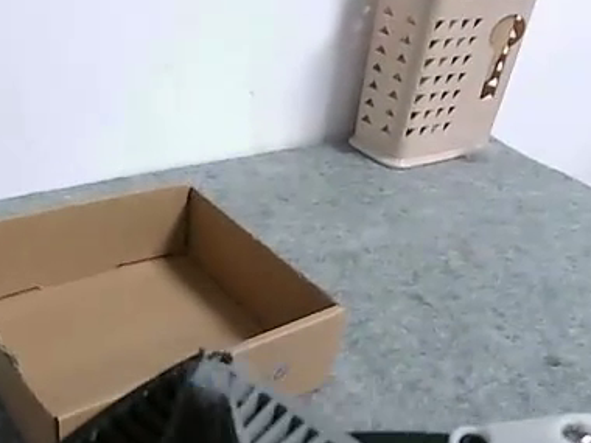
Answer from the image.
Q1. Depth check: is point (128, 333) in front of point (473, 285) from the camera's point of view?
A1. Yes

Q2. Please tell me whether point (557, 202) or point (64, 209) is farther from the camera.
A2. Point (557, 202) is further.

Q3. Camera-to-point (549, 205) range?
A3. Roughly 60.3 centimetres from the viewpoint.

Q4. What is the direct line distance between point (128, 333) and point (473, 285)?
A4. That's roughly 23.1 centimetres.

